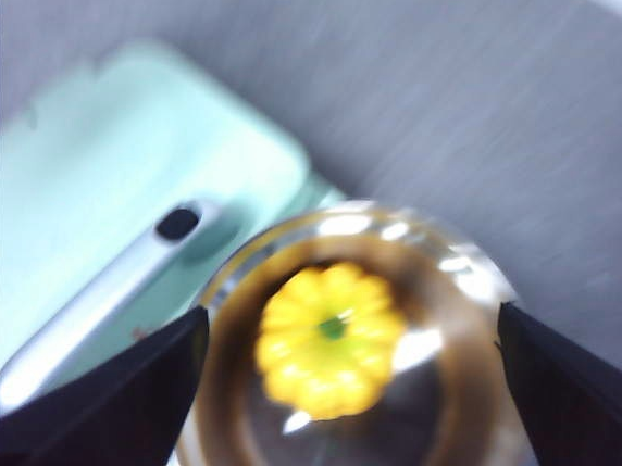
In the tool frame, what's the up-or-down component of the offset to the pumpkin near <330, 337> from the tool axis?
Answer:
8.2 centimetres down in the tool frame.
Is the pumpkin near <330, 337> left or right of the gripper, and by how much?
Answer:
I'd say 1.2 centimetres to the left.
From where this photo was taken, how far away is the pumpkin near <330, 337>?
Answer:
Maybe 25.1 centimetres.
